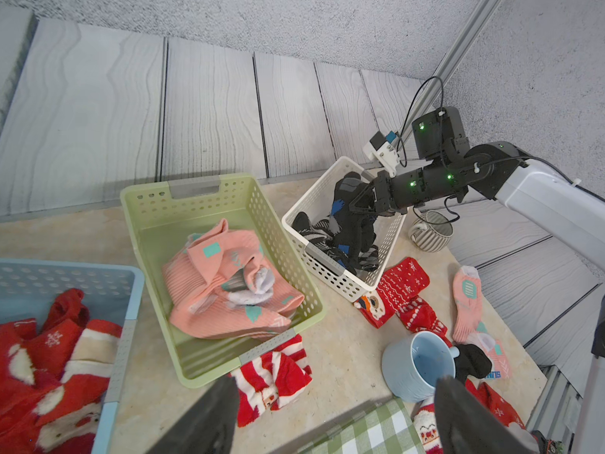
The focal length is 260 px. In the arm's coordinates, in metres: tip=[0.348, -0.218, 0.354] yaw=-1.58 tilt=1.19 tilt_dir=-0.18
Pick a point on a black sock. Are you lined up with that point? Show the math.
Black sock: pixel (354, 230)
Spot straight below the gripper: (231, 441)
Offset right in the picture ~ 0.151 m
Offset up in the picture ~ 0.305 m
Picture right, in the arm's axes = (cos(yaw), sin(yaw)) = (cos(-1.58), sin(-1.58)) = (-0.009, -1.000)
Picture up, in the arm's axes = (-sin(yaw), cos(yaw)) = (1.000, -0.009)
Move = offset right * picture right + offset up * picture up = 0.151 * (-0.009, -1.000) + 0.305 * (1.000, -0.009) = (0.304, -0.154) m
Goal = tip + move = (0.348, -0.218) + (0.304, -0.154) = (0.652, -0.372) m
Length of the move = sqrt(0.304**2 + (-0.154)**2) = 0.341 m
Lined up (within 0.02 m)? 0.341 >= 0.02, so no
